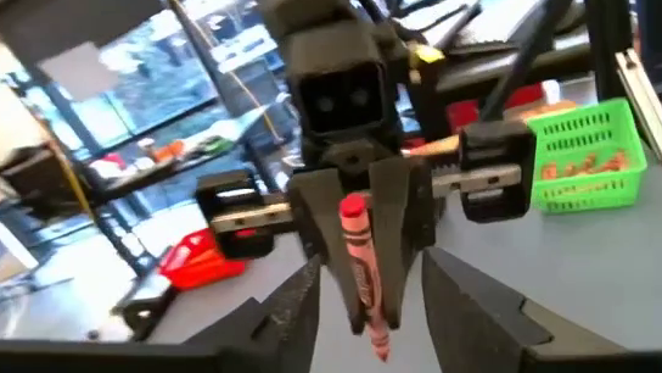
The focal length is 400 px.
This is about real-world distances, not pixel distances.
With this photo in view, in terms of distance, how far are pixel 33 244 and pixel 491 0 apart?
4342 millimetres

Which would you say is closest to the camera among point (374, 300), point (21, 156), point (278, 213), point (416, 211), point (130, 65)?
point (374, 300)

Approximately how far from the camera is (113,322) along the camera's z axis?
257.2cm

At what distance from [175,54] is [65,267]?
7.399 ft

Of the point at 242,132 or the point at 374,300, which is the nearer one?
the point at 374,300

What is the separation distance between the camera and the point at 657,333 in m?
0.30

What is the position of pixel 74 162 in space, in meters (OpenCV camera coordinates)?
(-1.411, -0.130, 2.136)

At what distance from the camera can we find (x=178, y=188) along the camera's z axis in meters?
3.67

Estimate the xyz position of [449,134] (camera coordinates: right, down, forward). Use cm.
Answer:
(28.5, -12.4, 95.5)

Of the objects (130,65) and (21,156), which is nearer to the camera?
(21,156)

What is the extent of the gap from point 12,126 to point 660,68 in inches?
174.17

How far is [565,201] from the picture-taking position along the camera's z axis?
446 millimetres

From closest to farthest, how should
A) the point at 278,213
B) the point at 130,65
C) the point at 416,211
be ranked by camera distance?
1. the point at 416,211
2. the point at 278,213
3. the point at 130,65

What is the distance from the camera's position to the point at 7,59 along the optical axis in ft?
10.49

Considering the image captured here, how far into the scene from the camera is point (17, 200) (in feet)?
7.36

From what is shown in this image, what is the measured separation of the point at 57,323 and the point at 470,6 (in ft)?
11.22

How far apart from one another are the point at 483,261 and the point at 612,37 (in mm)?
322

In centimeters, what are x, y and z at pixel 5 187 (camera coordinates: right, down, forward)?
(-186.0, 0.4, 220.0)

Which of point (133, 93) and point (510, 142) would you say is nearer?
point (510, 142)

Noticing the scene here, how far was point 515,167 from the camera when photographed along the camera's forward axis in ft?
0.68

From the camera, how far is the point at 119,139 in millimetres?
3507

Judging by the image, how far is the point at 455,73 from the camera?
0.87 meters

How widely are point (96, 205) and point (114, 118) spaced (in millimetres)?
1504
